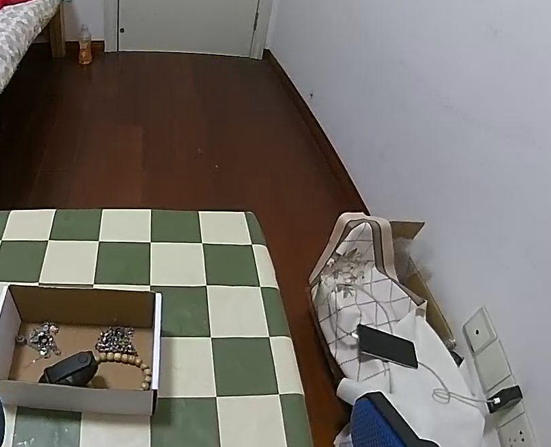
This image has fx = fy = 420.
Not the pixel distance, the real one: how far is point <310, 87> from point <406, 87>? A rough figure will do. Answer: approx. 0.7m
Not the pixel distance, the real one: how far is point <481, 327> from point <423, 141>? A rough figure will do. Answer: approx. 0.5m
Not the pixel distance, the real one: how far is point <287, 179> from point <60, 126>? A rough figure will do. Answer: approx. 0.9m
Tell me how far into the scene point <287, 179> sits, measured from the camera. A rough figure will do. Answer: approx. 1.5m
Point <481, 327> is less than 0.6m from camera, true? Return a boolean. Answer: false
